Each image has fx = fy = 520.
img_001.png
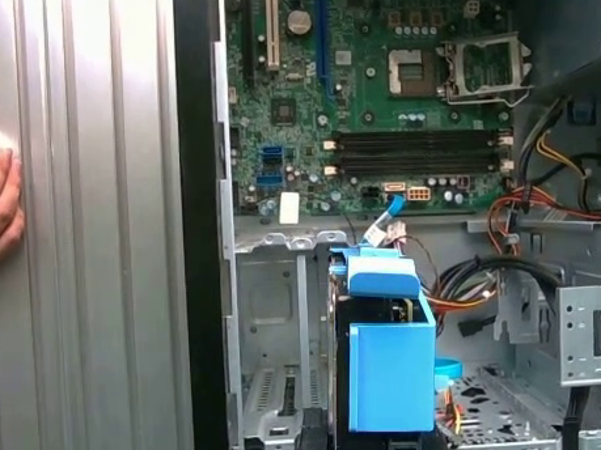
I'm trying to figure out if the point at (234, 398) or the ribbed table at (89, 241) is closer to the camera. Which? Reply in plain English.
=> The point at (234, 398) is in front.
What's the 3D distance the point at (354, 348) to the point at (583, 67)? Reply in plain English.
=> Straight line: 31.4 centimeters.
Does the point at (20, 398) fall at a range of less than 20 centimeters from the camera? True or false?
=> false
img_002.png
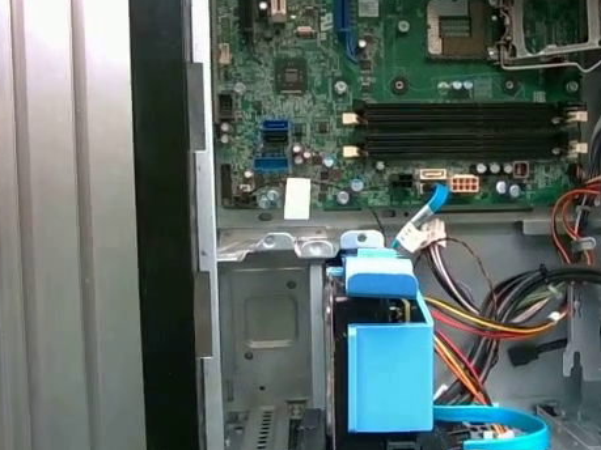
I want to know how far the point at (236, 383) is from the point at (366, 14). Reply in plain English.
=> Roughly 26.6 centimeters.
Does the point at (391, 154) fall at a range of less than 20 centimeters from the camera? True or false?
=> false
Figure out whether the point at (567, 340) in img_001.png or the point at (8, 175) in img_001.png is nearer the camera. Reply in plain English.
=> The closer one is the point at (567, 340) in img_001.png.
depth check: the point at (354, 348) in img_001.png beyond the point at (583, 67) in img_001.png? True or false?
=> false
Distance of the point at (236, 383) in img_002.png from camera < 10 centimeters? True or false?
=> false
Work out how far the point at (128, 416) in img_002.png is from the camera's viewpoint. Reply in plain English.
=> 36.8 centimeters.
